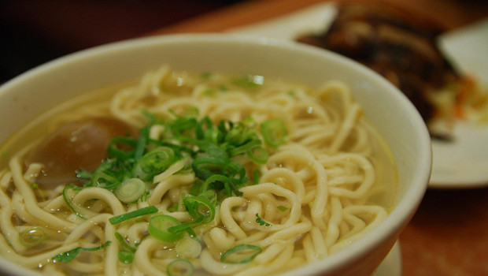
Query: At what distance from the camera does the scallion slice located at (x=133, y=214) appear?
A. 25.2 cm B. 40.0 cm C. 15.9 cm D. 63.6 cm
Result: A
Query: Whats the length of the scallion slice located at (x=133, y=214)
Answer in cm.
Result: 1.9 cm
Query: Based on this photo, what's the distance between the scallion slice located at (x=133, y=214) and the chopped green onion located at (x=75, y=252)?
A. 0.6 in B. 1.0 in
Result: B
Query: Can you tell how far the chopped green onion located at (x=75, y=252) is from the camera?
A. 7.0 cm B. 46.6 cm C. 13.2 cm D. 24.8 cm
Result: D
